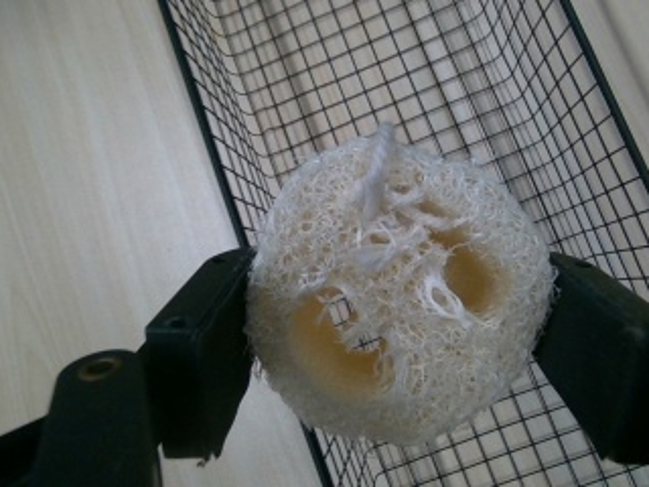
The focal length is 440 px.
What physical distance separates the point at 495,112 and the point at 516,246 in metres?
0.179

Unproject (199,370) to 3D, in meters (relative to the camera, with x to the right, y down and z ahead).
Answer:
(-0.019, 0.019, 0.068)

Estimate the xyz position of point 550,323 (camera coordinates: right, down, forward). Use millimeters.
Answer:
(46, 16, 87)

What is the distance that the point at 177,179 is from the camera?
0.266 meters

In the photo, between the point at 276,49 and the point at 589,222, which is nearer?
the point at 589,222

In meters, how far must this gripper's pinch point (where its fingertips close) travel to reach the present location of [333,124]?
0.158

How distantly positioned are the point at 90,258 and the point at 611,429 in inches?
10.91

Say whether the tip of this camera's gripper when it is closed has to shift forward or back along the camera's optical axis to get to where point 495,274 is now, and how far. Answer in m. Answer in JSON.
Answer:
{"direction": "back", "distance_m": 0.030}

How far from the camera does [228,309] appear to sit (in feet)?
0.260

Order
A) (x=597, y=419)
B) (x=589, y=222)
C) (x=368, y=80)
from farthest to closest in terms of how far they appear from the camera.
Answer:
(x=368, y=80) > (x=589, y=222) > (x=597, y=419)

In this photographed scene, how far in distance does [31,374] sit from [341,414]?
26.4cm

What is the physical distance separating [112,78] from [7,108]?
74 mm

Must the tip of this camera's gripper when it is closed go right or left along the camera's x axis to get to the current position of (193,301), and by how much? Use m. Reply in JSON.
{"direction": "left", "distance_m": 0.038}

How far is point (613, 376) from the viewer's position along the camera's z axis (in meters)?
0.069

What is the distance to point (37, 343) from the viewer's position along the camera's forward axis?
27.4cm

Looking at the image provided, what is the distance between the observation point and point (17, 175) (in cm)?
28.5

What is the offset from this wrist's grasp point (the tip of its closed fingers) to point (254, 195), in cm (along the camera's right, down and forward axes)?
(-5.5, -3.4, 14.5)

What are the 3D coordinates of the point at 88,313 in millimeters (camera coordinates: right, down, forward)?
(-140, 42, 270)

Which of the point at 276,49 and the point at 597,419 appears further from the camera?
the point at 276,49

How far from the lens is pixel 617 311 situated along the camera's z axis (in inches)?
2.73

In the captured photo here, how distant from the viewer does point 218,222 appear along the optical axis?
26.0cm

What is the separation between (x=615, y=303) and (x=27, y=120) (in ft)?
1.088

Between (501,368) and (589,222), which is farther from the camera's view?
(589,222)

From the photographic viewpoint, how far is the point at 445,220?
8.1cm

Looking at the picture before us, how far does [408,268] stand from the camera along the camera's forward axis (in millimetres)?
80

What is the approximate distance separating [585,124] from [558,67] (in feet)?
0.113

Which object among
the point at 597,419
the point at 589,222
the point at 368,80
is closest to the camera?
the point at 597,419
